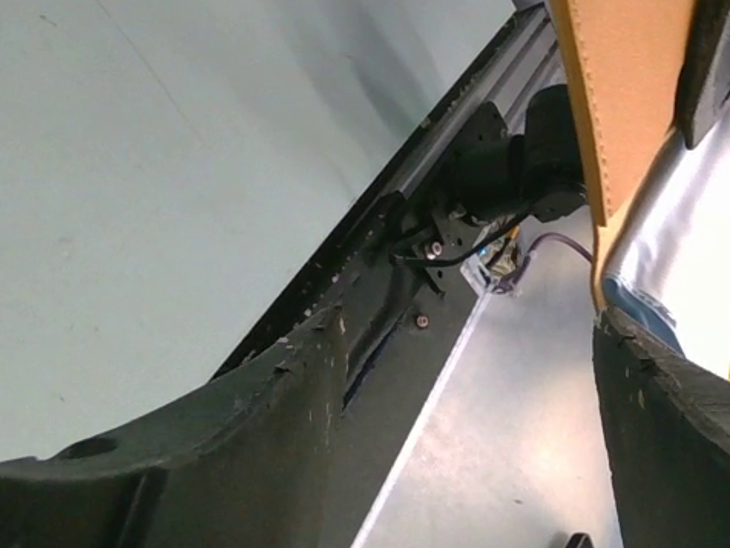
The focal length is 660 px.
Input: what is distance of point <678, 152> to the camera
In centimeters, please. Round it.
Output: 16 cm.
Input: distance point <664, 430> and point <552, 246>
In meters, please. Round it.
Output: 0.60 m.
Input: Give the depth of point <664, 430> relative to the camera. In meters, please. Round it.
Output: 0.09 m.
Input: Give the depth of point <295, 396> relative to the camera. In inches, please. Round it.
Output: 4 in.
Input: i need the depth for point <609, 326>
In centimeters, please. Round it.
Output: 12 cm.
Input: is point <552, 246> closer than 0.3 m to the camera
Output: No.
